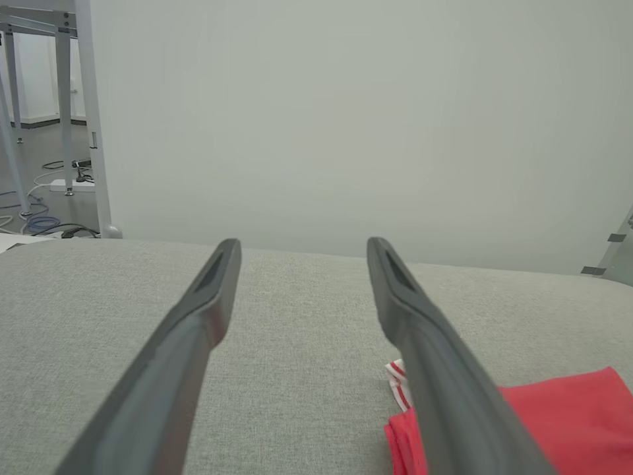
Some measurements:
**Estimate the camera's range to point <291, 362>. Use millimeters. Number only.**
295

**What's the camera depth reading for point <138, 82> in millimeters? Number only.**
580

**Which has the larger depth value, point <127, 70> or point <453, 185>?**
point <453, 185>

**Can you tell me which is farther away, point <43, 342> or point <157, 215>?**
point <157, 215>

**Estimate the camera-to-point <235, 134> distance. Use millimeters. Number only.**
635

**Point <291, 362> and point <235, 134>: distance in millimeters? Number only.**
490

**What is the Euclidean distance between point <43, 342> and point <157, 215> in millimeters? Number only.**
480

